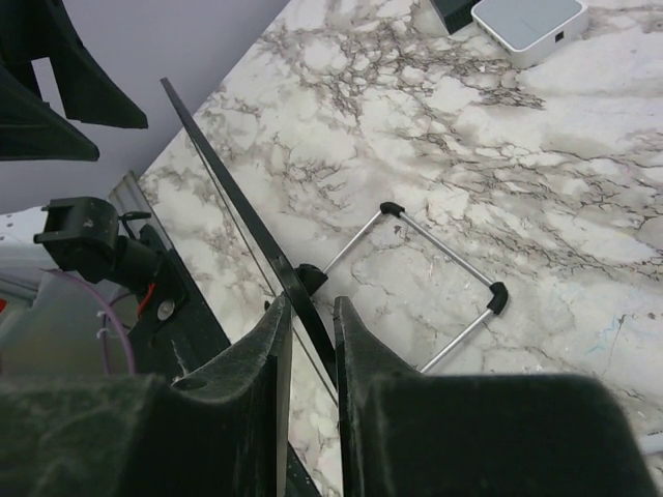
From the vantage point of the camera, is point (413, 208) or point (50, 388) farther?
point (413, 208)

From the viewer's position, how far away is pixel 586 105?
34.5 centimetres

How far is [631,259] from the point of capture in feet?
0.916

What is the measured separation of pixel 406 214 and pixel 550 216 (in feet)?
0.414

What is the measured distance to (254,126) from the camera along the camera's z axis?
60.7 centimetres

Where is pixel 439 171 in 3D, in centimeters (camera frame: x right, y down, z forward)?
(10.3, -7.8, 39.6)

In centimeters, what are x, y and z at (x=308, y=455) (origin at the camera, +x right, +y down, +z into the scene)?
(-2.3, 17.4, 34.4)

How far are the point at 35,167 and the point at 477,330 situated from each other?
74.5 centimetres

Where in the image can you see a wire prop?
[447,250]

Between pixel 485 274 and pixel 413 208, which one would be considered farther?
pixel 413 208

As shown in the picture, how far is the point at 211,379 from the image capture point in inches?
3.00

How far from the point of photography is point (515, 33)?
1.280 feet

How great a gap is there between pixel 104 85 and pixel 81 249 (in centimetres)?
20.2

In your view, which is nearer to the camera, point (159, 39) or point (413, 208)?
point (413, 208)

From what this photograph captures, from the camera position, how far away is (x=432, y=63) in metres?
0.464

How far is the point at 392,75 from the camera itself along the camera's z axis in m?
0.493

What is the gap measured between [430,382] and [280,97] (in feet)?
2.048

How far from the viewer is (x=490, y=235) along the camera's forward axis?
1.119 feet
